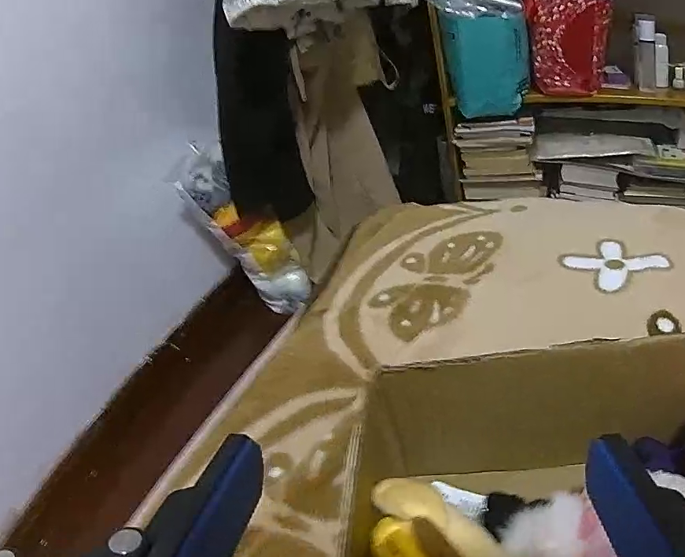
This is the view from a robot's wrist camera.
Need the farther of the cluttered bookshelf @ (590, 73) and the open cardboard box @ (511, 403) from the camera. The cluttered bookshelf.
Depth to the black hat @ (502, 510), please. No need to be exact. 8 inches.
What's the 3D distance the black hat @ (502, 510) to the beige patterned rug @ (668, 285)? No need to be exact. 12 inches.
